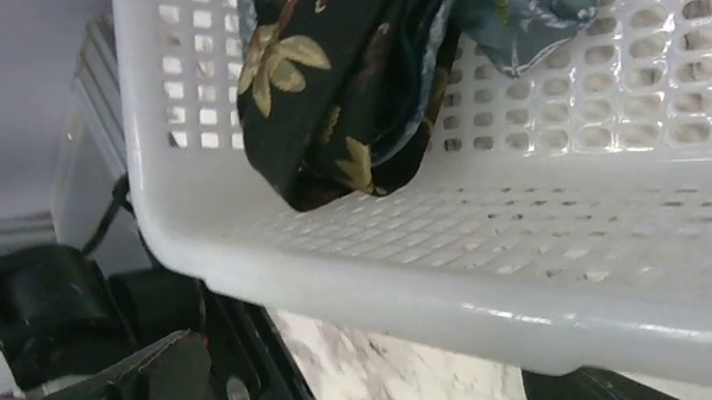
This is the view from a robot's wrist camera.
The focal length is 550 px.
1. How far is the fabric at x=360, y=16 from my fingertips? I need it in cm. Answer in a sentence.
I estimate 11.5 cm.
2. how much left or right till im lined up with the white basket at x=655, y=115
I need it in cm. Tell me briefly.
10.1 cm to the right or so.
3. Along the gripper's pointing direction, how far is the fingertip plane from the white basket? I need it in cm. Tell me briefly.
8.2 cm from the fingertips.
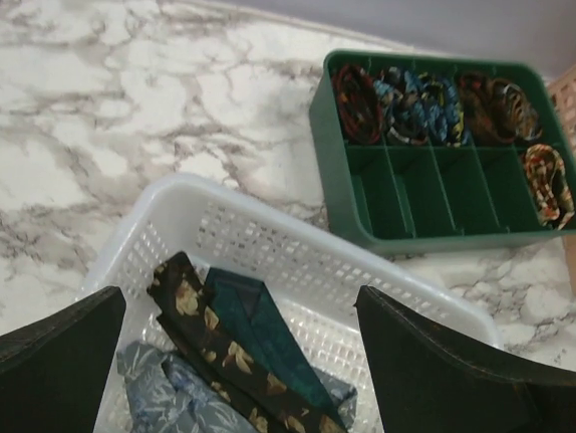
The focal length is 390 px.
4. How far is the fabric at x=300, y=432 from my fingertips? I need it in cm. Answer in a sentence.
I estimate 23.8 cm.
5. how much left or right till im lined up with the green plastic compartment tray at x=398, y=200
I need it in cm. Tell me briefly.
15.8 cm to the right or so.
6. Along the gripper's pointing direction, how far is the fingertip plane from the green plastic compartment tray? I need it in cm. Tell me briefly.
22.7 cm from the fingertips.
